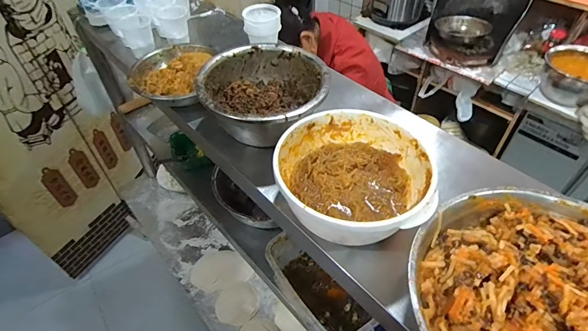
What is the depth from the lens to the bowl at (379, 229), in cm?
41.8
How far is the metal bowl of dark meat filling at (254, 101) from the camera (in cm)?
52.8
